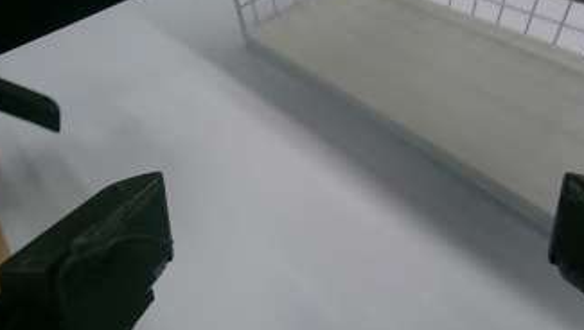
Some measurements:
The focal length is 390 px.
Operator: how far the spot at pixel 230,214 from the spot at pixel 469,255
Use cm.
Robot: 15.2 cm
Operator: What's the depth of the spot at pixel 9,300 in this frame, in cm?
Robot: 5.9 cm
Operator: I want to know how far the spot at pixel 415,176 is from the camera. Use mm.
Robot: 258 mm
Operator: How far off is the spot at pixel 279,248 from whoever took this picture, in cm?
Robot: 24.4 cm
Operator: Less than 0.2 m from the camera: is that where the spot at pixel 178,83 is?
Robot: no
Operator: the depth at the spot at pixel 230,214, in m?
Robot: 0.266 m
